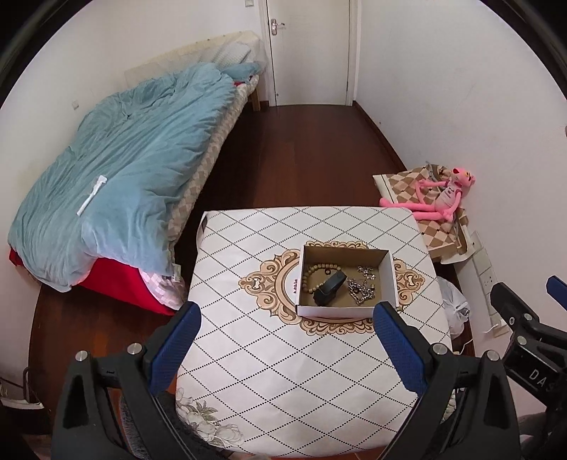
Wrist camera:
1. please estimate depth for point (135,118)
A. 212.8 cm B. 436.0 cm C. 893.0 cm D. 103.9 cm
D
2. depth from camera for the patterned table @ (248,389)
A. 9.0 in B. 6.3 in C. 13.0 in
C
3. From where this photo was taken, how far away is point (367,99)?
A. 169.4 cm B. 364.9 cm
A
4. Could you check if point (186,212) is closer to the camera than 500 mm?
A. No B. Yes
A
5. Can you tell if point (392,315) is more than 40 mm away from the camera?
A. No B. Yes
B
